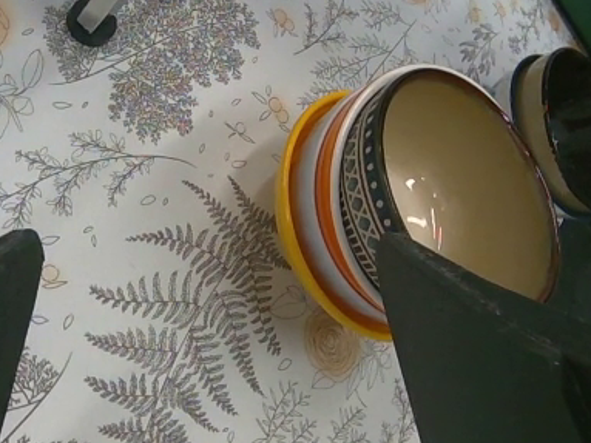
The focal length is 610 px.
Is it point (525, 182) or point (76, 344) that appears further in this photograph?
point (525, 182)

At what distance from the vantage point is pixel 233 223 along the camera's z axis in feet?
1.021

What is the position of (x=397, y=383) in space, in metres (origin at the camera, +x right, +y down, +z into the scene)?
(0.057, 0.092, 0.364)

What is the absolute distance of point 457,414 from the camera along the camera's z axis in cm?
10.9

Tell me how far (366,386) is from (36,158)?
21.4 cm

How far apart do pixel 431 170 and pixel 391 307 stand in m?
0.170

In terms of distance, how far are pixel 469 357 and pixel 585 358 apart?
26 mm

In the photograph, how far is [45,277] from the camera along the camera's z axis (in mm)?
243

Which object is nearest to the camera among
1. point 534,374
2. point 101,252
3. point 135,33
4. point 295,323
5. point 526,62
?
point 534,374

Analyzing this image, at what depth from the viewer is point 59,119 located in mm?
259

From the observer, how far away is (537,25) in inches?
22.97

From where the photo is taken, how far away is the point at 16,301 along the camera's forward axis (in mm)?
127

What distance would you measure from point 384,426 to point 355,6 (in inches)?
10.52

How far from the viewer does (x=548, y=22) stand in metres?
0.599

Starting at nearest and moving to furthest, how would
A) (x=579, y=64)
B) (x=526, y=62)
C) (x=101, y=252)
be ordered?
(x=101, y=252) < (x=526, y=62) < (x=579, y=64)

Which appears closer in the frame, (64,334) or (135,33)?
(64,334)

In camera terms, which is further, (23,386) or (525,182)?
(525,182)

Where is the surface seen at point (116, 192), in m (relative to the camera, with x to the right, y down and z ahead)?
(-0.082, -0.013, 0.271)

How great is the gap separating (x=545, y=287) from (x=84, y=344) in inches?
7.77

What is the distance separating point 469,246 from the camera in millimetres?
304

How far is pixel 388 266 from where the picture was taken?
0.149 m

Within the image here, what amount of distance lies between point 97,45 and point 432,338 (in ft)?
0.743

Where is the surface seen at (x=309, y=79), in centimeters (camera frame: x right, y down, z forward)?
(0.8, -8.7, 36.9)
